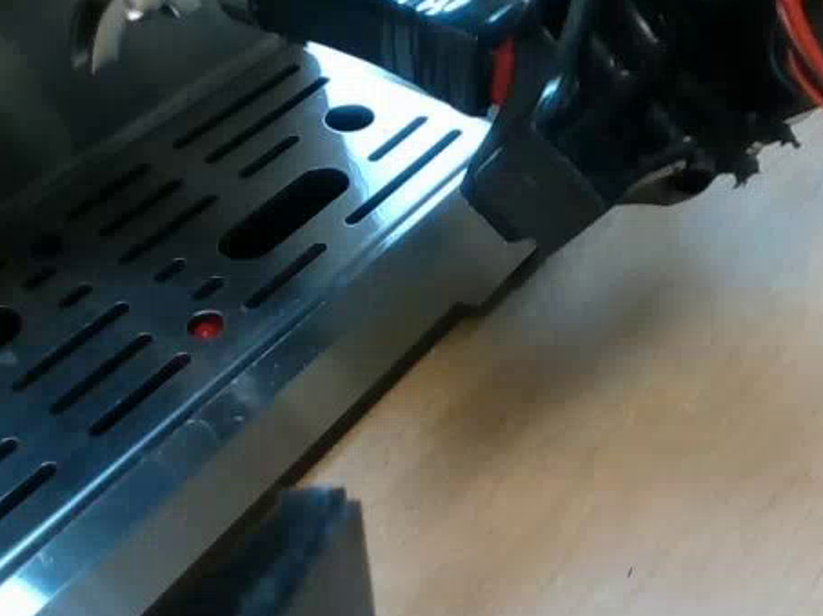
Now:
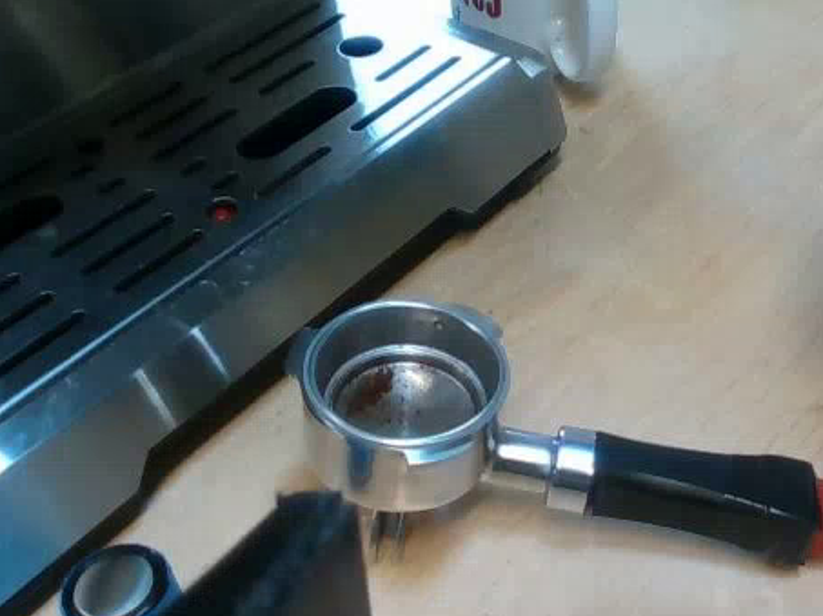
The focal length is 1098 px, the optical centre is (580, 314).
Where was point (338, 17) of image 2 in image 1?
[322, 81]
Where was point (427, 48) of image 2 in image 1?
[424, 119]
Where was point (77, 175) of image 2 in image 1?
[36, 283]
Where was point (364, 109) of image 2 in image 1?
[359, 196]
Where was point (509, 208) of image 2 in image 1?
[513, 290]
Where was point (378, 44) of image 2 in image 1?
[369, 115]
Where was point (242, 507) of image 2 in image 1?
out of view
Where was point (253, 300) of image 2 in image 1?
[249, 436]
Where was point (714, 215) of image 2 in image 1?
[734, 296]
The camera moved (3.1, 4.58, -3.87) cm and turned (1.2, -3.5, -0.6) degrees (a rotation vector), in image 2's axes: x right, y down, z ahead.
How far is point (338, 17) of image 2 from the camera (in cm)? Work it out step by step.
Same point in image 1: (322, 81)
Lens distortion: small
Corrected for the turn = (322, 81) rotated by (-1.2, 3.5, 0.6) degrees = (395, 105)
Shift in y = 105 - 17 = 88 px
Pixels from centre = 105 - 314 = -209 px
Depth = (focal length * move down - pixels from centre * move ahead) / shift = (1098 * 4.58 - (-209) * (-3.87)) / 88 = (5028.84 - 808.83) / 88 = 4220.01 / 88 = 48.0 cm
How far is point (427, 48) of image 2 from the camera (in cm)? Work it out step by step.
Same point in image 1: (424, 119)
Lens distortion: small
Corrected for the turn = (424, 119) rotated by (-1.2, 3.5, 0.6) degrees = (494, 143)
Shift in y = 143 - 48 = 95 px
Pixels from centre = 143 - 314 = -171 px
Depth = (focal length * move down - pixels from centre * move ahead) / shift = (1098 * 4.58 - (-171) * (-3.87)) / 95 = (5028.84 - 661.77) / 95 = 4367.07 / 95 = 46.0 cm
